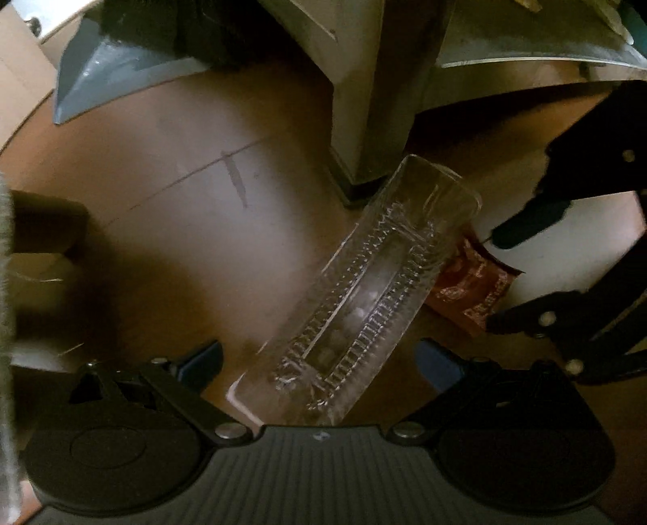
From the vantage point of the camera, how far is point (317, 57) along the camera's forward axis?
122 millimetres

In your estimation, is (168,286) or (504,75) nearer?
(504,75)

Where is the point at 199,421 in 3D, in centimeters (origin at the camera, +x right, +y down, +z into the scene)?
(-2.9, 3.7, 6.3)

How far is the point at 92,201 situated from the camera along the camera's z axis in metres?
0.214

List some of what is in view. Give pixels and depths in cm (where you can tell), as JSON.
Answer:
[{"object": "clear plastic tray", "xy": [364, 299]}, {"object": "wooden floor", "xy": [170, 226], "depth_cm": 20.6}, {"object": "grey dustpan", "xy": [121, 69], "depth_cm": 24.7}, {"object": "grey metal leg", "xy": [372, 121], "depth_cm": 12.2}, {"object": "red snack wrapper", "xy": [472, 287], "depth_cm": 15.9}]

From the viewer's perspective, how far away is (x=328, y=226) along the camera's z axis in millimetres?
202

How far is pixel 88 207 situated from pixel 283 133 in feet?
0.621

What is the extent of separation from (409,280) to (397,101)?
4.34 inches

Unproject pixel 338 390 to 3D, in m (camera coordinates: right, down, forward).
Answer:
(0.010, 0.074, 0.177)

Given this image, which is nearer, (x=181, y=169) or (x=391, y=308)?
(x=391, y=308)

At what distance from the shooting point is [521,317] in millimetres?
114

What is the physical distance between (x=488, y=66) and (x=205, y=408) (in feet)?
0.599

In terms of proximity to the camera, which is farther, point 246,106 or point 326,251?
point 246,106

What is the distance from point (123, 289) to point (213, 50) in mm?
253

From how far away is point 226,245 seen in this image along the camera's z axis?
202 mm

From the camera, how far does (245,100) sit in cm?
22.8

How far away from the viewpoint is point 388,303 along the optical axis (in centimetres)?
18.6

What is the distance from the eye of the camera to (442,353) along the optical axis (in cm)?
11.5
